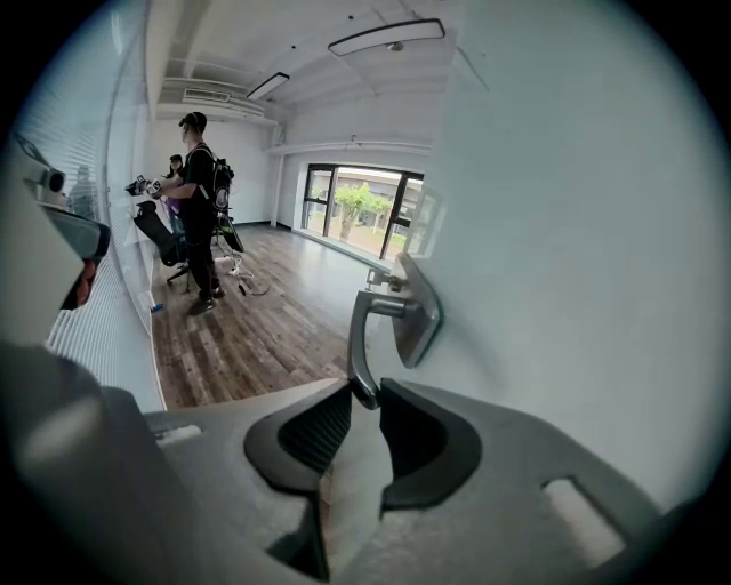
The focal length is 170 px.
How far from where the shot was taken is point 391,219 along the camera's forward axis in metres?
2.829

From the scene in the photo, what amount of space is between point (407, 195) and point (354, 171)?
1183mm

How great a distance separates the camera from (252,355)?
42.19 inches

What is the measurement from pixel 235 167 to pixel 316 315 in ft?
12.382

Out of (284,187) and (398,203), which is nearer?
(398,203)

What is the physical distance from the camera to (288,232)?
11.673ft

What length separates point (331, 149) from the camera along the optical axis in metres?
2.430

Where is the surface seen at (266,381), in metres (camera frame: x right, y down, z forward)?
(-0.662, 0.580, 0.958)

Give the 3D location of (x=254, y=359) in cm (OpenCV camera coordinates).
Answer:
(-81.4, 48.0, 105.5)

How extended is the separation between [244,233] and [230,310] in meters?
2.578

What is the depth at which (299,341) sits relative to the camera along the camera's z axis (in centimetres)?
131.0

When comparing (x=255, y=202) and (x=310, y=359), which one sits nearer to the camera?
(x=310, y=359)

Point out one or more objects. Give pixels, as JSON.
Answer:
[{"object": "door handle", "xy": [360, 331]}, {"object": "backplate", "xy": [416, 306]}]

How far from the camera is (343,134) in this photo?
2.331 meters

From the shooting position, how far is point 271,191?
348.2 centimetres

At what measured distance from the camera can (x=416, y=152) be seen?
199.4 cm

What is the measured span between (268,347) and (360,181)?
3.107 metres

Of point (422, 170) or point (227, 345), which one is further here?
point (422, 170)
